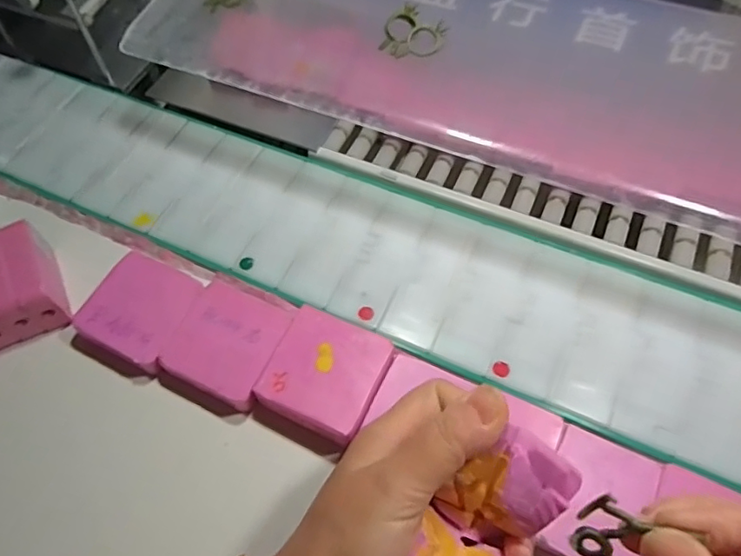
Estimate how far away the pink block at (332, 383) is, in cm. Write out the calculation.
Edges: (348, 322), (298, 424)
Physical span: about 7.1 cm
Span in the image = sqrt((348 - 298)^2 + (424 - 322)^2) = 114 px
Focal length: about 560 px
Depth = focal length * physical span / span in the image = 560 * 7.1 / 114 = 34.9 cm
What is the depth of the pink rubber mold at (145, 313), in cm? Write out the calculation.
Edges: (161, 262), (111, 352)
Physical span: about 7.2 cm
Span in the image = sqrt((161 - 111)^2 + (352 - 262)^2) = 103 px
Depth = focal length * physical span / span in the image = 560 * 7.2 / 103 = 39.1 cm
